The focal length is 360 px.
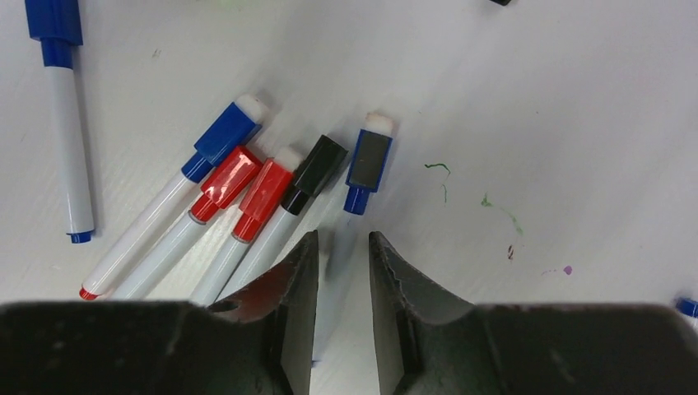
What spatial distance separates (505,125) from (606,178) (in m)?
0.048

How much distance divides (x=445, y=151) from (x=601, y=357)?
12.2cm

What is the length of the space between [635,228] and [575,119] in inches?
2.11

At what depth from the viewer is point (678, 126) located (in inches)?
5.67

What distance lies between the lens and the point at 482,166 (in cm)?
14.8

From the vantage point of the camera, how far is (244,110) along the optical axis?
13.9 cm

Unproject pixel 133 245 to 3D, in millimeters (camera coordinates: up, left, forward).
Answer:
(-20, 91, 150)

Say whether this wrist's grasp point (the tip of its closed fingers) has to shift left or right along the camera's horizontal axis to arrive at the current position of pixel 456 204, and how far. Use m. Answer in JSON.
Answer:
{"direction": "right", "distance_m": 0.048}

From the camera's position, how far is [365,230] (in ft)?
0.500

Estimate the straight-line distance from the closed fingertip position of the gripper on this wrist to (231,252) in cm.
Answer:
4.8

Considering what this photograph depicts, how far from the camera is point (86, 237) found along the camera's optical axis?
0.494ft

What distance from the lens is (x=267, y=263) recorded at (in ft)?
0.506

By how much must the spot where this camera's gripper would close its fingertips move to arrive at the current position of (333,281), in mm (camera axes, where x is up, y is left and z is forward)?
(-20, 4, 6)

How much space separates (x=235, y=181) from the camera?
0.460ft

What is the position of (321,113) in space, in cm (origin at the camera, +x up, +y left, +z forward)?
(3.5, 1.1, 14.6)

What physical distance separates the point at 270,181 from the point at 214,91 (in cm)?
4.5

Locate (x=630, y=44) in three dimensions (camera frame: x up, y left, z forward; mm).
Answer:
(62, -113, 140)

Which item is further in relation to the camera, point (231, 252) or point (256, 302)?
point (231, 252)

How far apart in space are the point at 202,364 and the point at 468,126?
0.136 meters

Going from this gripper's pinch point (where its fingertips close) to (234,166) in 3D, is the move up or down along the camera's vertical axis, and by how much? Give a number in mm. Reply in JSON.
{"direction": "up", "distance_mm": 29}

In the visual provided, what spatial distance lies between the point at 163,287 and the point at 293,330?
0.116 metres

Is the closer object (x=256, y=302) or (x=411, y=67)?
(x=256, y=302)

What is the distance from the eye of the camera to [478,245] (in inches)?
5.99

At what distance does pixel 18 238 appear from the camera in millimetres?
155
